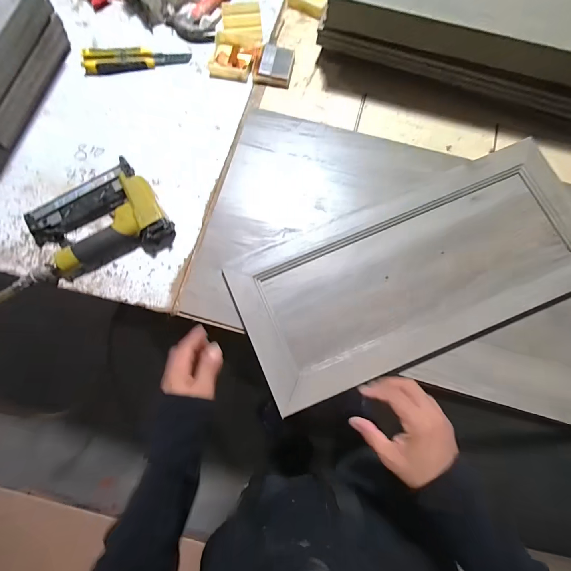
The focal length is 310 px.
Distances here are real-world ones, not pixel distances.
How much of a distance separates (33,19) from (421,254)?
0.692 meters

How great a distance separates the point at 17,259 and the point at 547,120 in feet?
2.827

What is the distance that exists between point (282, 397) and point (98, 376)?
41.45 inches

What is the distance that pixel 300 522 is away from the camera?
358 millimetres

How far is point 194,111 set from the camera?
0.531m

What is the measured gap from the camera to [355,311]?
1.508 ft

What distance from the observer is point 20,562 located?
1.074m

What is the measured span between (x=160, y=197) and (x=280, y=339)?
0.301m

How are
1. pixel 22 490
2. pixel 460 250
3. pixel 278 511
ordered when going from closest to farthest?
1. pixel 278 511
2. pixel 460 250
3. pixel 22 490

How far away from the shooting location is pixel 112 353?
1.206 m

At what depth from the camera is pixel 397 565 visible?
10.88 inches

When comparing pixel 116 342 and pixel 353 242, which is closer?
pixel 353 242

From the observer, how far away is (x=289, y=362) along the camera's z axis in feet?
1.407

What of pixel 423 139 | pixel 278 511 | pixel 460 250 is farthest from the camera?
pixel 423 139

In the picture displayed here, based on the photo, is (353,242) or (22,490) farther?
(22,490)

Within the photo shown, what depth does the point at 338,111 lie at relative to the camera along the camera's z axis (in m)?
0.531

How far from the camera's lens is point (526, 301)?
1.448 feet

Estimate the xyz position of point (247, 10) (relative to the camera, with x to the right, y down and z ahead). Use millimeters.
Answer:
(-69, -497, 556)

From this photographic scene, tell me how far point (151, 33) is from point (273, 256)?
489 millimetres

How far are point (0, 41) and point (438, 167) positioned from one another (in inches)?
26.37

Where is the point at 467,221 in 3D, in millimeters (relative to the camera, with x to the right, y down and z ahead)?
(283, -99, 478)

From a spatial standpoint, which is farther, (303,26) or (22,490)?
(22,490)

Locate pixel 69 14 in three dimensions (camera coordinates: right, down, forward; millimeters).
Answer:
(-406, -509, 578)
